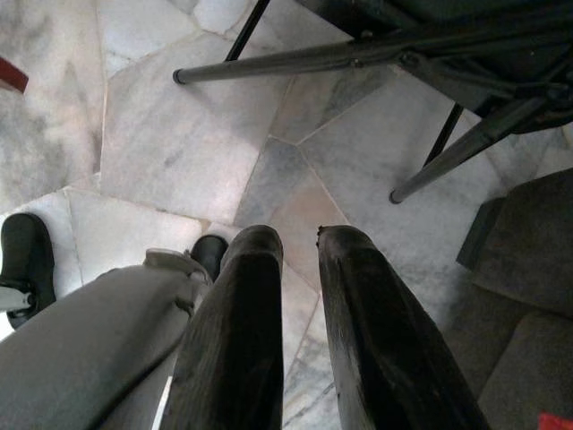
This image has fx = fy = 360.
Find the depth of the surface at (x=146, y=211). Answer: 63.0 cm
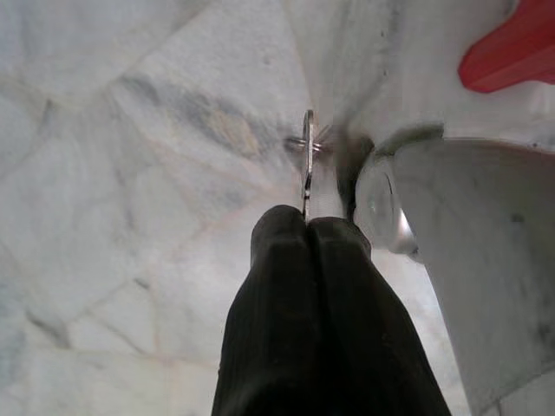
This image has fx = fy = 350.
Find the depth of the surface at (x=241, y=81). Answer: 61.3 cm
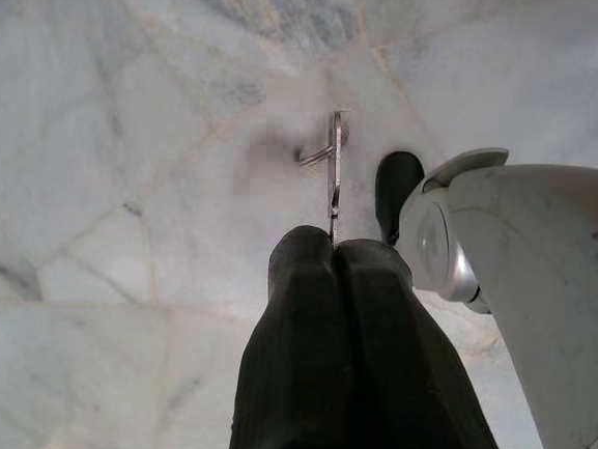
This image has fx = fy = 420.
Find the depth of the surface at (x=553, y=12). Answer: 56.0 cm
